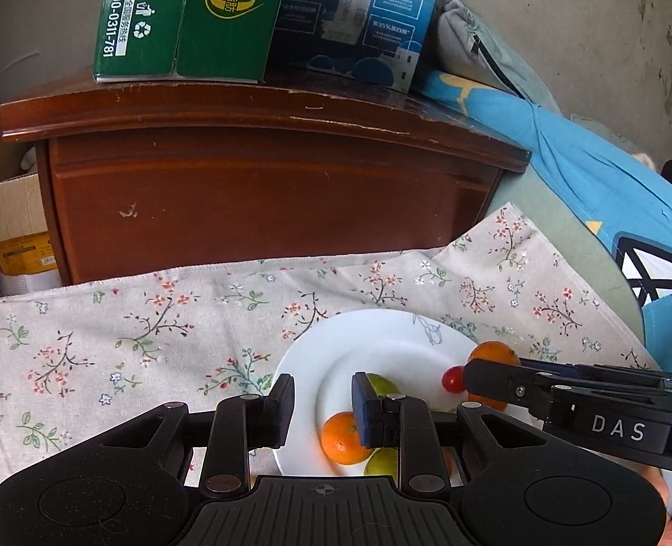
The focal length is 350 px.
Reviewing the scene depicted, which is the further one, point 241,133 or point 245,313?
point 245,313

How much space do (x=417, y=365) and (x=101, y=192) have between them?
10.91 inches

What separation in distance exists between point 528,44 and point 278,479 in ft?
3.40

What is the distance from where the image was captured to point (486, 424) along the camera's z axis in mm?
84

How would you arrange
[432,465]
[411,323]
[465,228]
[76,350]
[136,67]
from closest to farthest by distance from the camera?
[432,465], [136,67], [76,350], [411,323], [465,228]

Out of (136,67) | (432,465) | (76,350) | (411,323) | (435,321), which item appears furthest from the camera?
(435,321)

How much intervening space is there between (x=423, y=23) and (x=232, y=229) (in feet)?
1.28

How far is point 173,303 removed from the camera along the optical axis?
0.828 ft

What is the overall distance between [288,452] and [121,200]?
0.21m

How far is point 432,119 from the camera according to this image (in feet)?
0.87

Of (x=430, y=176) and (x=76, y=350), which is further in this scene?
(x=430, y=176)

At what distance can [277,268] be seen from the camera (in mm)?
307

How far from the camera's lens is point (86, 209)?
0.21 metres

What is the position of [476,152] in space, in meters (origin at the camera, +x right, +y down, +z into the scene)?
(0.137, -0.119, 0.306)

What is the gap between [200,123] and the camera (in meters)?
0.20

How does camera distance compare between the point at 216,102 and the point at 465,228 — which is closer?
the point at 216,102

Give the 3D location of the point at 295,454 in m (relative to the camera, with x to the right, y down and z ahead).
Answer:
(-0.023, 0.103, 0.179)

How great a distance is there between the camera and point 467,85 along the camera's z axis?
1.386 feet

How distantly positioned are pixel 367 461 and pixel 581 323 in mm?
261

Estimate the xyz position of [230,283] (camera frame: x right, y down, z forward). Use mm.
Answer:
(-88, 8, 281)

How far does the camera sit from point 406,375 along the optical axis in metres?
0.26

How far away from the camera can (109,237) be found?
229 mm

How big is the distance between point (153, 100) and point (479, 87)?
41.7 cm
